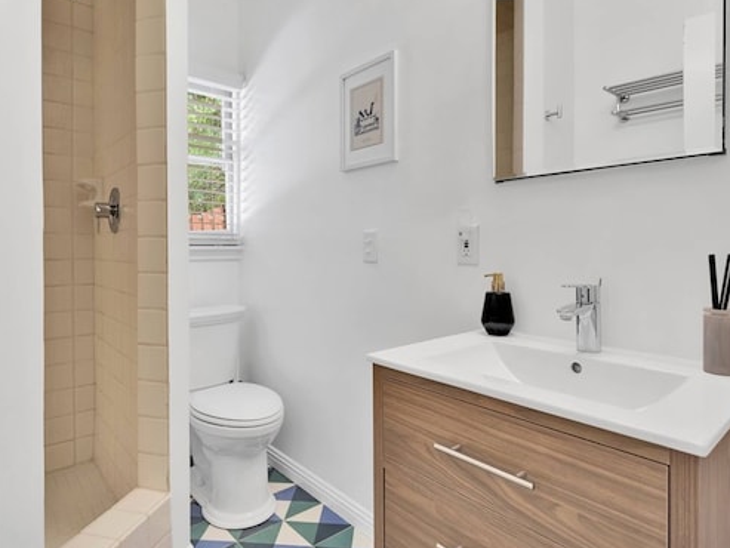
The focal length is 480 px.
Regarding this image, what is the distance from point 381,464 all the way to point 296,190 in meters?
1.37

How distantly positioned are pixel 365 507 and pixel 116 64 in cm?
176

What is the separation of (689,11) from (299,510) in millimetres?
2037

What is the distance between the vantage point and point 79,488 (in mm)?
1599

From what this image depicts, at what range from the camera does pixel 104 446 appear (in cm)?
169

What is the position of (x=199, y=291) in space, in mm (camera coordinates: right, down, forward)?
(-834, 85, 2385)

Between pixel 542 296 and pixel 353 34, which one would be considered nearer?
pixel 542 296

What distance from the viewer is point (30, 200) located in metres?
0.53

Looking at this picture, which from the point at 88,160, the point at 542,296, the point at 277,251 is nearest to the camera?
the point at 542,296

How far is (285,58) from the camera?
2.23 meters

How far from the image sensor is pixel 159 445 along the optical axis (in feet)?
3.92

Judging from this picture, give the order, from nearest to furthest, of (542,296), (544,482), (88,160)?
(544,482)
(542,296)
(88,160)

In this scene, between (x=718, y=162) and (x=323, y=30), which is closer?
(x=718, y=162)

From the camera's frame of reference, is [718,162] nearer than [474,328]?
Yes

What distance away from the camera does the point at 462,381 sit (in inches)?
37.6

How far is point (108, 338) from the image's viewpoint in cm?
160

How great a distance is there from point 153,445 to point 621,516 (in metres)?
1.02

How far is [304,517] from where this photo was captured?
1.94 meters

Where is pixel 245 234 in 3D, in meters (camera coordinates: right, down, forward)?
(-0.64, -0.21, 2.55)

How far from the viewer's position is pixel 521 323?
137 centimetres

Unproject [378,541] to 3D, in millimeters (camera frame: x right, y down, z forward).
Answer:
(30, 642, 1185)

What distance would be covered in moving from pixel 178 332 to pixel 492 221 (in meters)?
0.93

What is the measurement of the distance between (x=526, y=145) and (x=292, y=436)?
1636 mm
